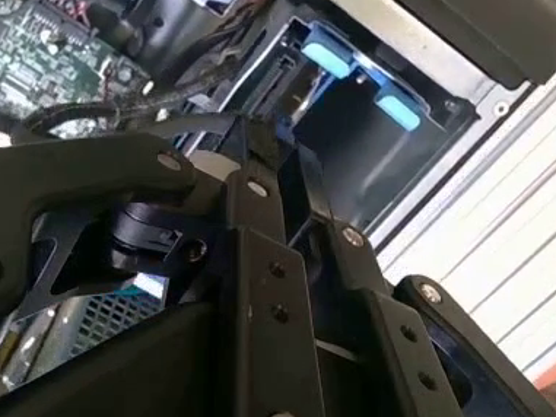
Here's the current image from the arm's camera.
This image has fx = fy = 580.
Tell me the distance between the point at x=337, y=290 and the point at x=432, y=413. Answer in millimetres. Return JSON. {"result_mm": 34}
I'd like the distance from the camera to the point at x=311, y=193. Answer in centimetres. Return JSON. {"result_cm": 13.7}
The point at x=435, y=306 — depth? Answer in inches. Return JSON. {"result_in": 4.5}
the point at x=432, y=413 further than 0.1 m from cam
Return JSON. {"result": false}
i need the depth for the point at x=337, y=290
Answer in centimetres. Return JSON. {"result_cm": 10.8}
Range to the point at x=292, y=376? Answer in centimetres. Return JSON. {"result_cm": 7.3}
